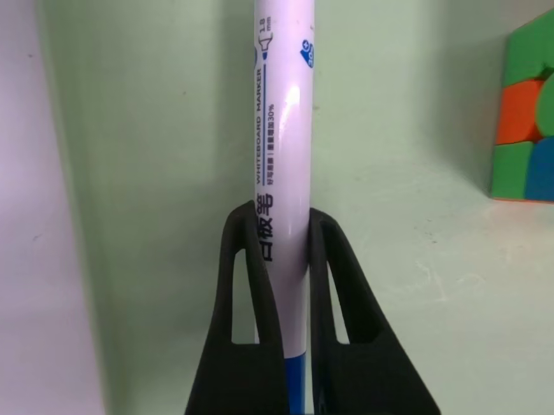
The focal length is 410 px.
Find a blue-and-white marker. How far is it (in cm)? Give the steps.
Pixel: (290, 107)
Endpoints: (256, 206), (309, 206)
Apparent span = 309 - 256 = 53 px
True span ≈ 2.0 cm
Distance = focal length * true span / apparent span = 410 * 2.0 / 53 = 15.5 cm
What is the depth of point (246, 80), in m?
0.137
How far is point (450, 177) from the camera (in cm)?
14.1
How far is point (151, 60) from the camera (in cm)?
13.6
